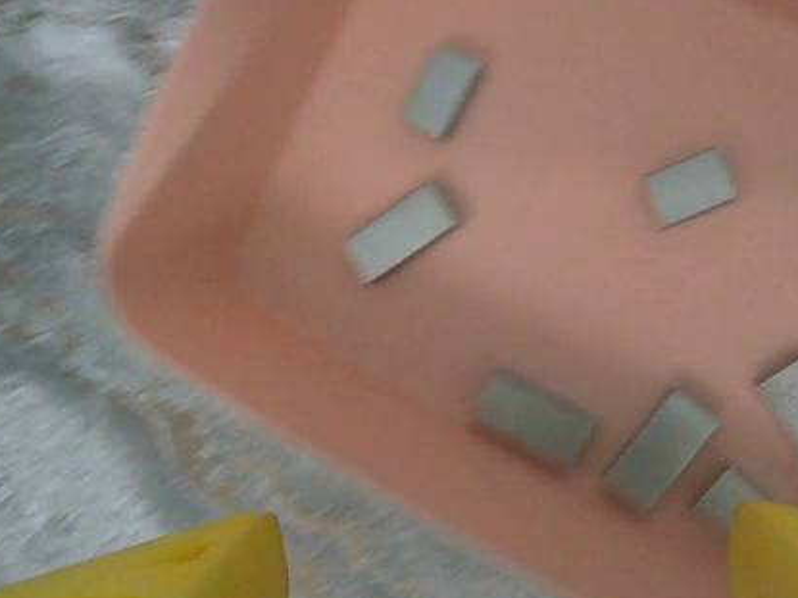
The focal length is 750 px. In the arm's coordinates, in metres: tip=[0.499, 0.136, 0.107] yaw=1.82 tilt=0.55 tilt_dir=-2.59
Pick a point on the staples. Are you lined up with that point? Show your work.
Staples: pixel (535, 416)
Going straight down, the gripper lands at: (569, 439)
Gap right in the picture ~ -0.008 m
Gap up in the picture ~ 0.005 m
Picture right, in the arm's axes = (cos(yaw), sin(yaw)) = (cos(1.82), sin(1.82)) = (-0.247, 0.969)
Picture up, in the arm's axes = (-sin(yaw), cos(yaw)) = (-0.969, -0.247)
Move = gap right * picture right + gap up * picture up = -0.008 * (-0.247, 0.969) + 0.005 * (-0.969, -0.247) = (-0.003, -0.009) m
Goal = tip + move = (0.499, 0.136) + (-0.003, -0.009) = (0.496, 0.127) m
Length of the move = sqrt((-0.003)**2 + (-0.009)**2) = 0.009 m
Lined up (within 0.02 m)? 0.009 < 0.02, so yes
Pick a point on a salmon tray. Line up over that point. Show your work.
Salmon tray: pixel (210, 181)
Going straight down, the gripper lands at: (569, 439)
Gap right in the picture ~ -0.080 m
Gap up in the picture ~ 0.060 m
Picture right, in the arm's axes = (cos(yaw), sin(yaw)) = (cos(1.82), sin(1.82)) = (-0.247, 0.969)
Picture up, in the arm's axes = (-sin(yaw), cos(yaw)) = (-0.969, -0.247)
Move = gap right * picture right + gap up * picture up = -0.080 * (-0.247, 0.969) + 0.060 * (-0.969, -0.247) = (-0.038, -0.092) m
Goal = tip + move = (0.499, 0.136) + (-0.038, -0.092) = (0.461, 0.044) m
Length of the move = sqrt((-0.038)**2 + (-0.092)**2) = 0.100 m
Already lined up (within 0.02 m)? 0.100 >= 0.02, so no
